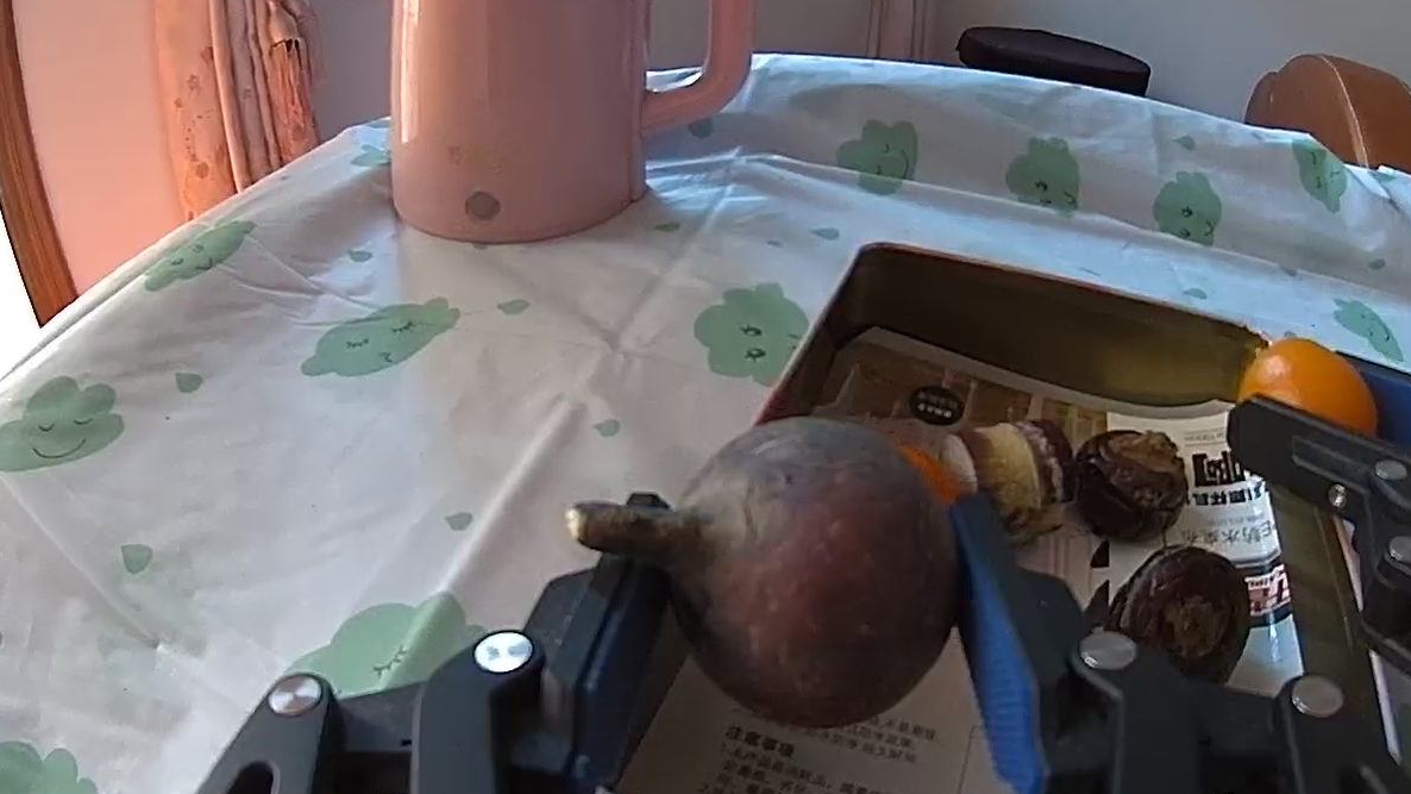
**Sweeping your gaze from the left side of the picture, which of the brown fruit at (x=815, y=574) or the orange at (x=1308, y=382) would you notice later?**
the orange

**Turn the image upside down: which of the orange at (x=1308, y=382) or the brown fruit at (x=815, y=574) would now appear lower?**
the orange

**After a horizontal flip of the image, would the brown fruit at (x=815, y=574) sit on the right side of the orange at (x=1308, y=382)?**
yes

